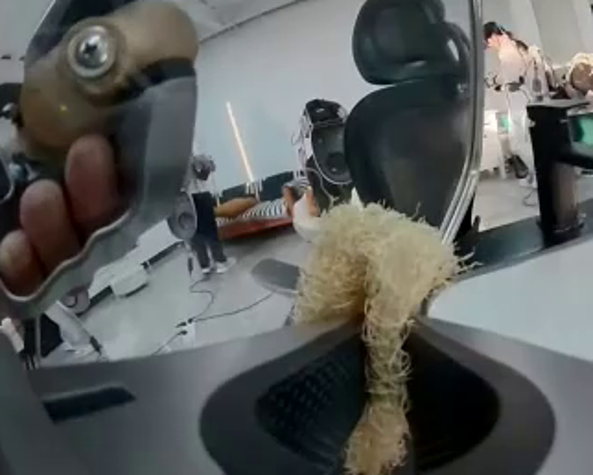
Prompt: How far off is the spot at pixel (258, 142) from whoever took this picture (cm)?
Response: Approx. 368.0 cm

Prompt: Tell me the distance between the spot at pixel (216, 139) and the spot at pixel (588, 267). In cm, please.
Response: Approx. 417.7 cm

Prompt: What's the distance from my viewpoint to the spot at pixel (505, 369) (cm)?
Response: Approx. 5.7 cm

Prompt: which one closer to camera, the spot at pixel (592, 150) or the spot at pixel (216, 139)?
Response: The spot at pixel (592, 150)

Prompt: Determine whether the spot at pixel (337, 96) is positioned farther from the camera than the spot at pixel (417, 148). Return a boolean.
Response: True

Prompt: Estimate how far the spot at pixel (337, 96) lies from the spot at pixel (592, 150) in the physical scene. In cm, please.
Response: Approx. 331.9 cm

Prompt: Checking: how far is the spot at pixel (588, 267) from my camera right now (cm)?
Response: Approx. 22.4 cm

